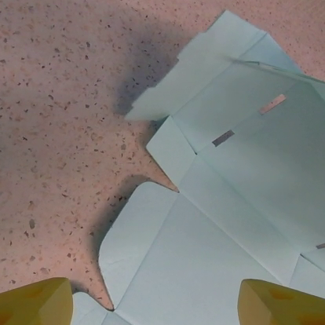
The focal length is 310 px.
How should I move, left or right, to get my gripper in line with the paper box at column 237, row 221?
right
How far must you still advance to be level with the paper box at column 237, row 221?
16.0 centimeters
